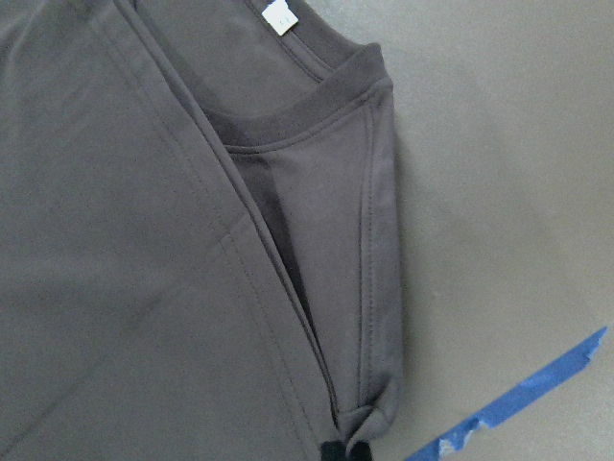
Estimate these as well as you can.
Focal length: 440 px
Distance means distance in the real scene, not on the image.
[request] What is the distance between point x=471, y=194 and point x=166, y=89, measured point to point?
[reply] 18 cm
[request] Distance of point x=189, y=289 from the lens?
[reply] 24 cm
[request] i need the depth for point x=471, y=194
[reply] 22 cm
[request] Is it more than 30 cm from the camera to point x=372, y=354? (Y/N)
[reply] N
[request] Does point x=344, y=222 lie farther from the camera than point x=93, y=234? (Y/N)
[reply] N
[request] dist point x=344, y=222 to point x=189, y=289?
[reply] 9 cm
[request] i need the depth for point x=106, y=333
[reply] 25 cm
